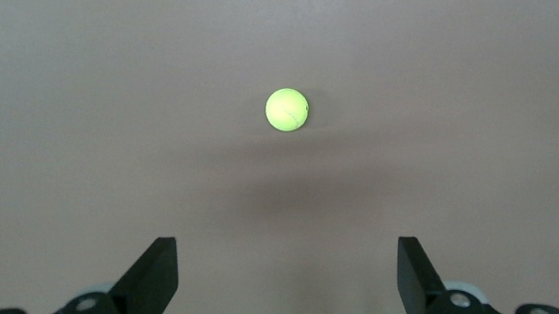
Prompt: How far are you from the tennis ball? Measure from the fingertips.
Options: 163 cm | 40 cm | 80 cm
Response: 40 cm

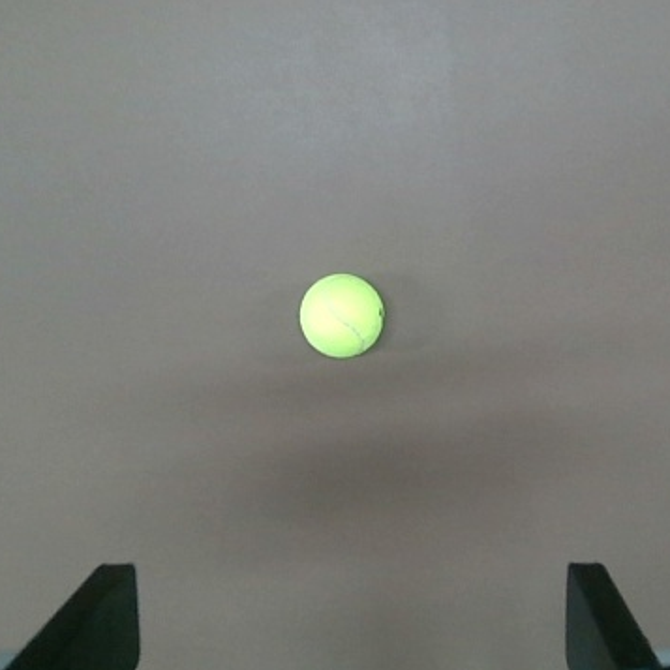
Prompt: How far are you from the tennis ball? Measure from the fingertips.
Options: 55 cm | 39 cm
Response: 39 cm

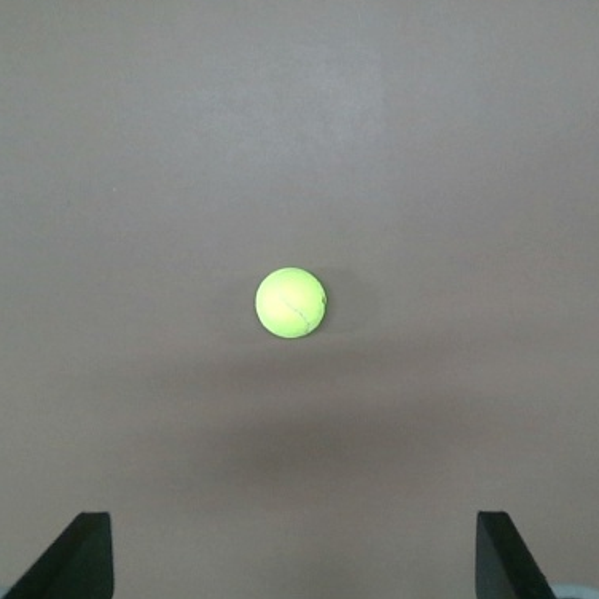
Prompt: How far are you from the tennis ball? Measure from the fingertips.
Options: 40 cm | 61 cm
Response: 40 cm

